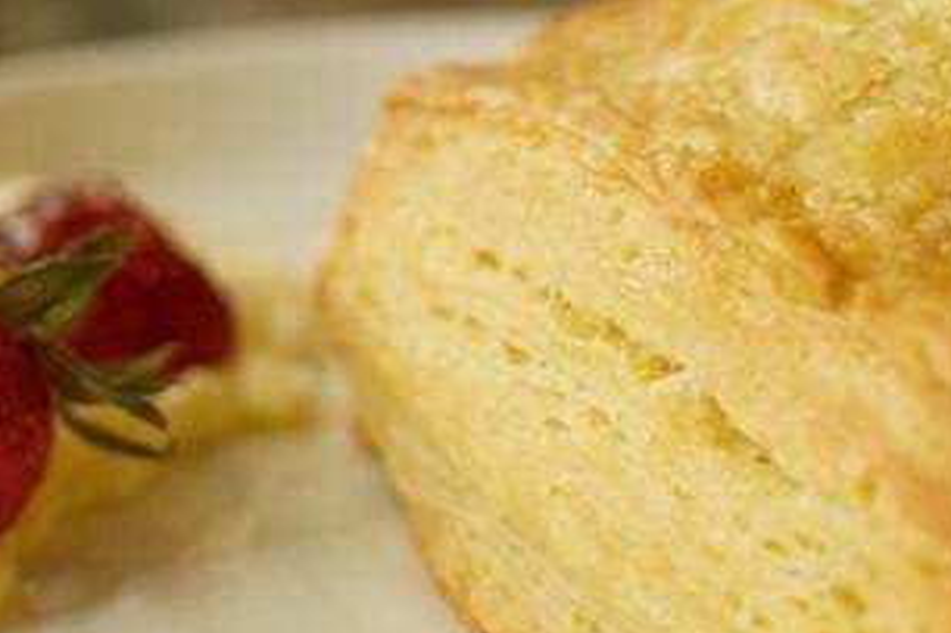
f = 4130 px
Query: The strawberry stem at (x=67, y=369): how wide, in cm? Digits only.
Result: 1.6
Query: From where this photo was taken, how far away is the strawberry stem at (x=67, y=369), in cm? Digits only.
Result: 28.3
